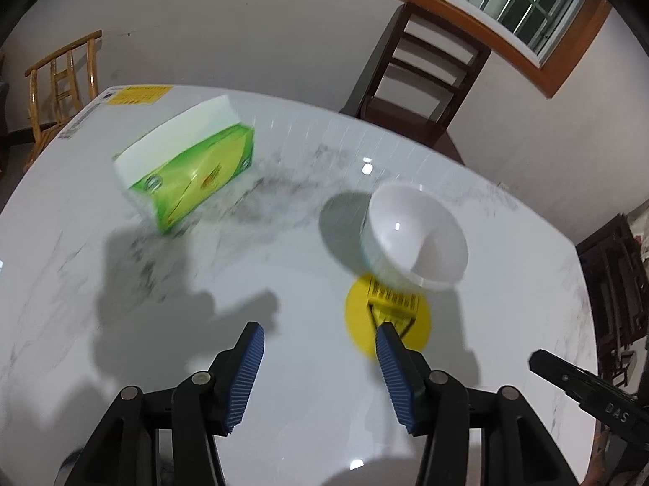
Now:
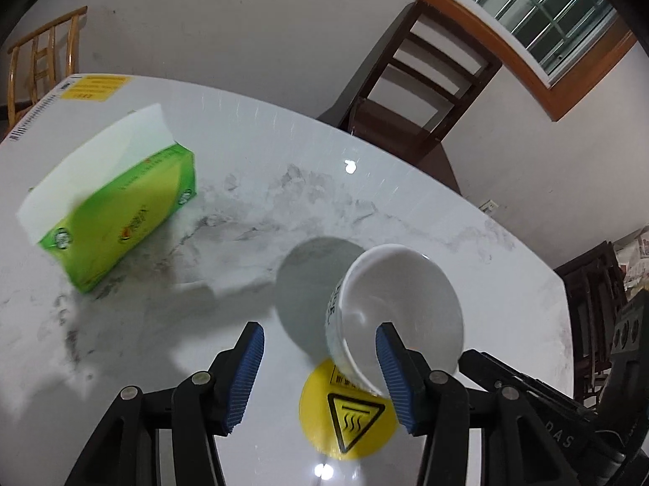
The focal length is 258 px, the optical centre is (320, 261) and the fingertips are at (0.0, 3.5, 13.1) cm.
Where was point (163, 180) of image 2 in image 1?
[234, 146]
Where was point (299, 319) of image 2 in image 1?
[341, 245]
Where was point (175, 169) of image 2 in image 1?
[242, 139]
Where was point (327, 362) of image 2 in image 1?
[366, 274]
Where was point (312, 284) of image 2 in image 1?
[347, 221]
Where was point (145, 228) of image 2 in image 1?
[217, 183]
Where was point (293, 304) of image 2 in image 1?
[334, 235]
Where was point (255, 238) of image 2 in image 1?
[300, 192]
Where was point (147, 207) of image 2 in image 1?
[221, 165]
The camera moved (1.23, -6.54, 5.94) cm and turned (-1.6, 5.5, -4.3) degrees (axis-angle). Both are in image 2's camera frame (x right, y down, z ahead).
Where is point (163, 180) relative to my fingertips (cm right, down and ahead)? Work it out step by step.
Same point in image 1: (234, 146)
Lens distortion: too large to triangulate
Estimated depth ≈ 14.5 cm
Right of the camera ≈ -10.7 cm
Down from the camera ≈ -5.6 cm
Offset = (right, down, depth) - fingertips = (-10.7, -5.6, 14.5) - (0.0, 3.5, 13.1) = (-10.7, -9.1, 1.4) cm
Would closing now pinch that exact spot? no
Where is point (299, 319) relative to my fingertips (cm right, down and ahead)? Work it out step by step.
Same point in image 1: (341, 245)
Lens distortion: small
With the camera's turn undone = (341, 245) rotated by (1.6, -5.5, 4.3) degrees = (318, 239)
Shift in y = 239 - 319 = -80 px
Pixels from centre = 239 - 261 = -22 px
Depth = (focal length · move down - pixels from centre · move ahead) / shift = (258 · (-6.54) - (-22) · 5.94) / (-80) = (-1687.32 - (-130.68)) / (-80) = -1556.64 / (-80) = 19.5 cm
Right of the camera = (x - centre x) · depth / focal length = (299 - 320) · 19.5 / 258 = -1.6 cm
Down from the camera = (y - centre y) · depth / focal length = (319 - 261) · 19.5 / 258 = 4.4 cm
Offset = (right, down, depth) - fingertips = (-1.6, 4.4, 19.5) - (0.0, 3.5, 13.1) = (-1.6, 0.9, 6.4) cm
Would closing now pinch that exact spot? no
